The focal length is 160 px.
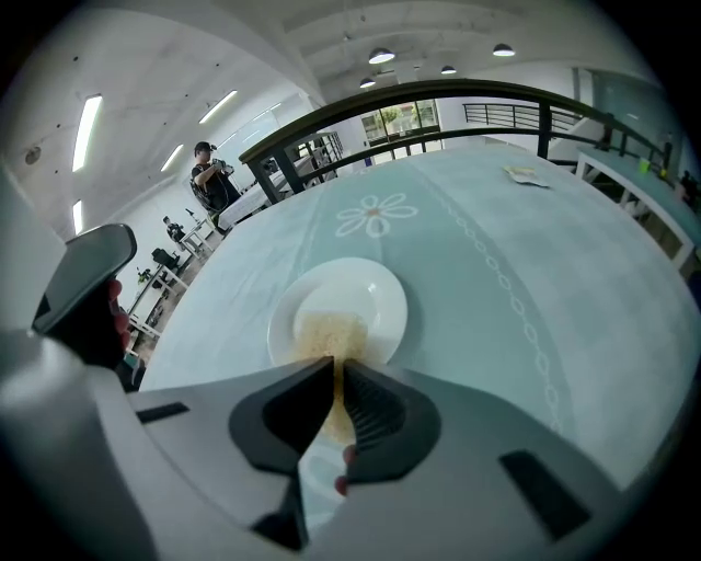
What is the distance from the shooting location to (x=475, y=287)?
135mm

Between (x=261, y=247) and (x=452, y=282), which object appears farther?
(x=261, y=247)

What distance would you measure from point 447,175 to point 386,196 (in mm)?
152

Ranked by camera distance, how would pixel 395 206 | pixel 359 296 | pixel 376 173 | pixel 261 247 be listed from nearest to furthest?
1. pixel 359 296
2. pixel 395 206
3. pixel 261 247
4. pixel 376 173

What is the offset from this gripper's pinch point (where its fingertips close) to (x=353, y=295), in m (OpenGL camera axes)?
(0.018, 0.036, -0.073)

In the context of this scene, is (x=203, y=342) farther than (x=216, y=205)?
No

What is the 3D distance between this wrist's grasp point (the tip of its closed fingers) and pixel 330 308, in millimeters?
78

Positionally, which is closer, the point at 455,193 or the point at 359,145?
the point at 455,193

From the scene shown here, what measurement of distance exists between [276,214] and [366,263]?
17.68 inches

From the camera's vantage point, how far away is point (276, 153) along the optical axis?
0.595 m

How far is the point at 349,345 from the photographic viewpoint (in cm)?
11.0

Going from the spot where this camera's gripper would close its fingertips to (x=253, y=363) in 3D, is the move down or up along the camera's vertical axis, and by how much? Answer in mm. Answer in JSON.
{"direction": "down", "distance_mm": 46}

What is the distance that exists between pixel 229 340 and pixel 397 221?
0.314m

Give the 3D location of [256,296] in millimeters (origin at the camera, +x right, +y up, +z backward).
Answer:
(-141, -27, -253)

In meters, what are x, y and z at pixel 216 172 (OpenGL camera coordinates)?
(-1.462, 1.247, -1.433)

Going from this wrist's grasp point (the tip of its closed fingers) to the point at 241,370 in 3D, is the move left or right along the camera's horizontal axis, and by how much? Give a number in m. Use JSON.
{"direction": "left", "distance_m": 0.117}

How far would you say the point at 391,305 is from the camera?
0.151 meters

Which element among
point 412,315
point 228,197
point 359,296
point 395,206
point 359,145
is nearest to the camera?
point 412,315

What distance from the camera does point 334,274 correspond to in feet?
0.678

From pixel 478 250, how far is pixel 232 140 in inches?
231.37

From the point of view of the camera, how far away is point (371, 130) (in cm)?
443.1

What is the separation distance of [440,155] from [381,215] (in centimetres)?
36.7

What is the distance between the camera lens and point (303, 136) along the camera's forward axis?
1.779 feet

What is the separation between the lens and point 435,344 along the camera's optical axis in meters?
0.121

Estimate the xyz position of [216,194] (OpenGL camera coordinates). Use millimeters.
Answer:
(-1519, 1032, -1572)

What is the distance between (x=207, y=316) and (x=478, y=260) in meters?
0.451

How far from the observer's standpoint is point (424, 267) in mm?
173
